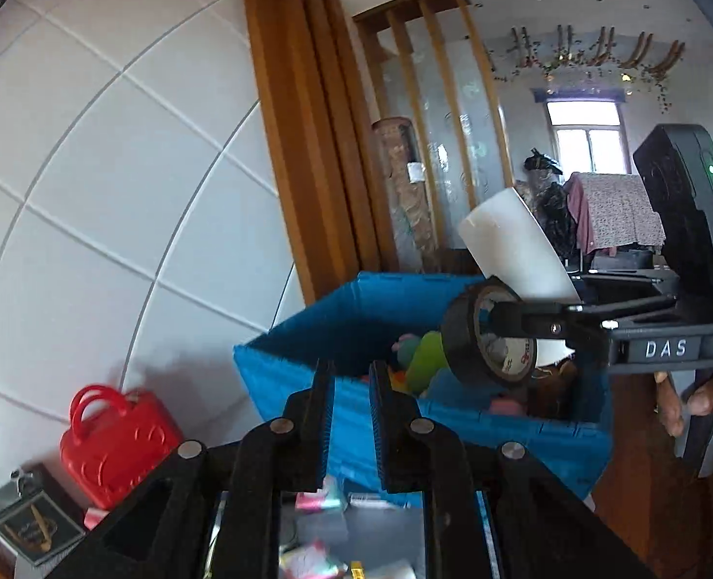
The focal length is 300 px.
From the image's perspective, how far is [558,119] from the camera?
304.9cm

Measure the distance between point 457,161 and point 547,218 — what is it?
252.9 cm

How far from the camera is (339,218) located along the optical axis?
0.977 m

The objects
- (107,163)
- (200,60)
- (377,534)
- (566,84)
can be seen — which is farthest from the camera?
(566,84)

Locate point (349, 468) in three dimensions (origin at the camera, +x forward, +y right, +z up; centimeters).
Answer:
(40.1, -0.9, -27.3)

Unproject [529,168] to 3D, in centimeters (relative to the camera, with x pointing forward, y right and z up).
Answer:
(323.9, 227.3, 158.4)

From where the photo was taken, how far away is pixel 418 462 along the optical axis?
2.83 inches

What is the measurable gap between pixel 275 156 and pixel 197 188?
0.840ft

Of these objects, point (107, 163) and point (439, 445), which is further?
point (107, 163)

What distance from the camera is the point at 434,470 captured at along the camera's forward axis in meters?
0.063

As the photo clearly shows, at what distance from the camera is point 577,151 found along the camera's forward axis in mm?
3054

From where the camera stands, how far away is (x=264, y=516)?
0.154 feet

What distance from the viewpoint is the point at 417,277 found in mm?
681

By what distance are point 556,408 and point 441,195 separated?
54.63 inches

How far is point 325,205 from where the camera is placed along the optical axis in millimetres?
945

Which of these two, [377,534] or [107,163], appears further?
[107,163]

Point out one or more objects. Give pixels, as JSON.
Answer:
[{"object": "tape roll", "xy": [489, 335]}]

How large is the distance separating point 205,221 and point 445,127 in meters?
1.313
